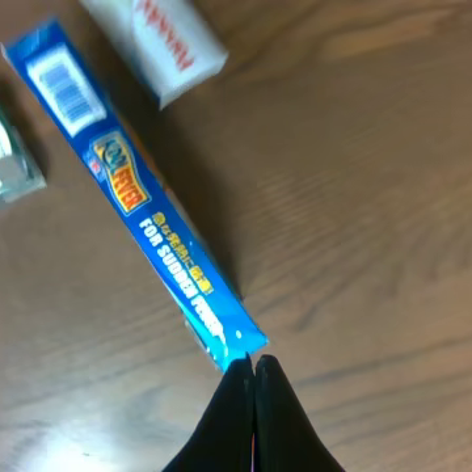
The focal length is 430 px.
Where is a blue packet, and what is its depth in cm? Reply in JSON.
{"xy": [42, 57], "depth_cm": 17.9}
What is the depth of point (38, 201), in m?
0.270
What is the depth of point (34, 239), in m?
0.269
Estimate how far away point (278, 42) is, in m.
0.303
